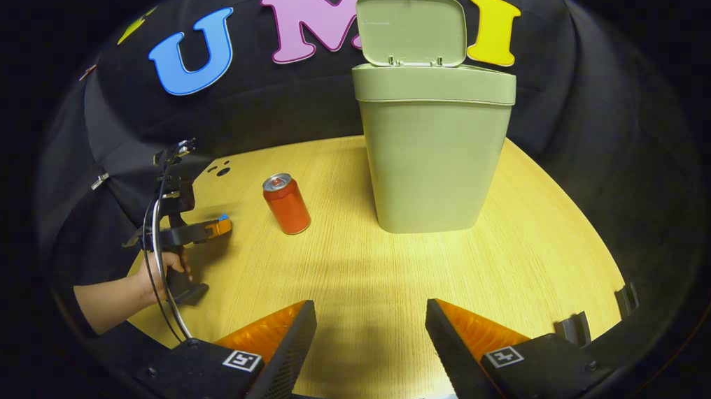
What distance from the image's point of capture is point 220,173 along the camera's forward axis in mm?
677

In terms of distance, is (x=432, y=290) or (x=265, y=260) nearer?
(x=432, y=290)

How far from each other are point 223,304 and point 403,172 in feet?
1.20

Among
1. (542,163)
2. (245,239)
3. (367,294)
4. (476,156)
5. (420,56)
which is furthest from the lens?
(542,163)

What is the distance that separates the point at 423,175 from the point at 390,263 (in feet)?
0.50

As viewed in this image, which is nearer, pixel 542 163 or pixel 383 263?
pixel 383 263

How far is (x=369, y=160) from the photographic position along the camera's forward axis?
29.6cm

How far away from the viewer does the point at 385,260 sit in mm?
326

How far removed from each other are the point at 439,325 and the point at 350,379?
18.9 centimetres

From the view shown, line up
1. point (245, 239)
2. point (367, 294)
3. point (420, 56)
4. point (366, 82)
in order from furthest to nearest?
point (245, 239) > point (420, 56) > point (367, 294) > point (366, 82)

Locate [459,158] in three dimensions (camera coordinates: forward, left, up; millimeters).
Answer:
(254, -128, 60)

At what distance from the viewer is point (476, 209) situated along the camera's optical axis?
31.4cm

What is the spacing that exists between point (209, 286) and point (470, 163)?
1.566 ft

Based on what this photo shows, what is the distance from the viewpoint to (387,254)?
0.33m

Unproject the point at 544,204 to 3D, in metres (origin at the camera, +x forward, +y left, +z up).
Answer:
(0.348, -0.392, -0.005)

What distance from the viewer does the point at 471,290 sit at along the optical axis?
0.841 ft

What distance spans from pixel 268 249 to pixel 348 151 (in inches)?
15.05

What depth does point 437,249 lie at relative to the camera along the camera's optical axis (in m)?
0.33

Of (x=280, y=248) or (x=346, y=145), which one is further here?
(x=346, y=145)

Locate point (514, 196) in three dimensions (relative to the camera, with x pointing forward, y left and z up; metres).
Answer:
(0.381, -0.327, 0.011)

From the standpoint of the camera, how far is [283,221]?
0.38 meters

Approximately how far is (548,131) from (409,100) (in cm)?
73.5

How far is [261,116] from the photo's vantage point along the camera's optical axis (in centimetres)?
61.0
